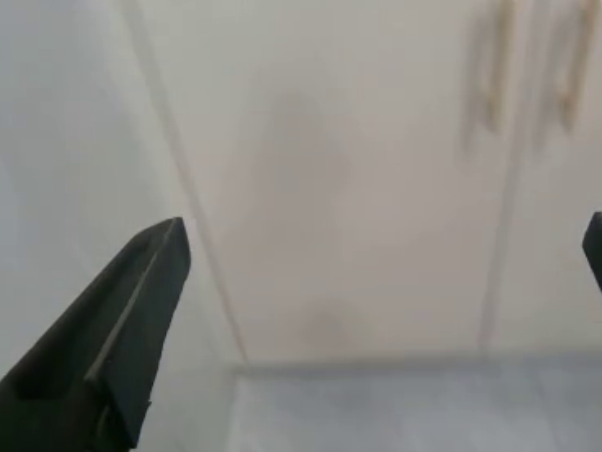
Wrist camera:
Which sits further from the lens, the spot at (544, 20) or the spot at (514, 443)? spot at (514, 443)
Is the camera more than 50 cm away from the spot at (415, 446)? yes
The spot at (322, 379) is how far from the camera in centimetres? 101.9
